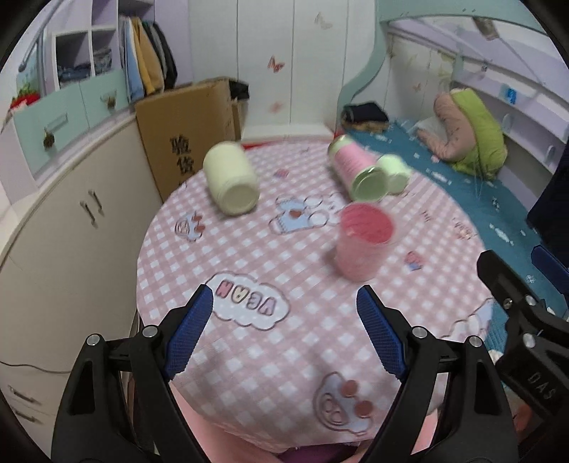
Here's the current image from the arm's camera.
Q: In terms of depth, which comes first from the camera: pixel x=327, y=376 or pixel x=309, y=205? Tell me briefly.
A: Pixel x=327, y=376 is closer to the camera.
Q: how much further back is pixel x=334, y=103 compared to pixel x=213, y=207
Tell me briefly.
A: Around 1.152 metres, I think.
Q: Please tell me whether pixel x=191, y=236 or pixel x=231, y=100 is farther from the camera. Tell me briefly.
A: Pixel x=231, y=100 is deeper.
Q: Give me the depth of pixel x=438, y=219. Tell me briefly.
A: Looks like 0.307 metres.
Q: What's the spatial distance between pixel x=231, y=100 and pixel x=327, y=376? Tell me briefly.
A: ~1.424 metres
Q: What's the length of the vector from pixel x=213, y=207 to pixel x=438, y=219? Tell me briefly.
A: Straight line: 0.378 metres.
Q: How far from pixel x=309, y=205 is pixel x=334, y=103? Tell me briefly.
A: 1.540 metres
